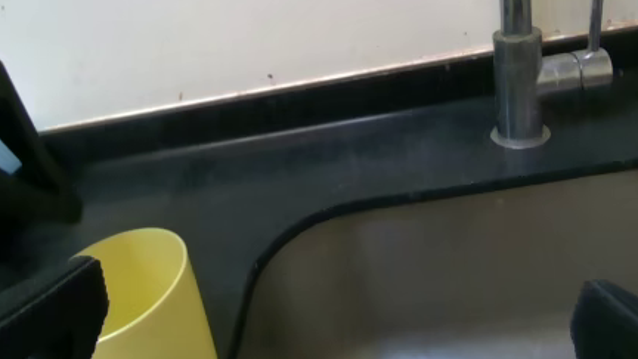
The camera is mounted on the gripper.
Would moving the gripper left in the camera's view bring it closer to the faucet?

No

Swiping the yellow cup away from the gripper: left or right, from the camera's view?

Left

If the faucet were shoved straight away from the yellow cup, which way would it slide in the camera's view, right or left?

Right

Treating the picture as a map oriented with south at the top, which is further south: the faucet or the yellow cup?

The faucet

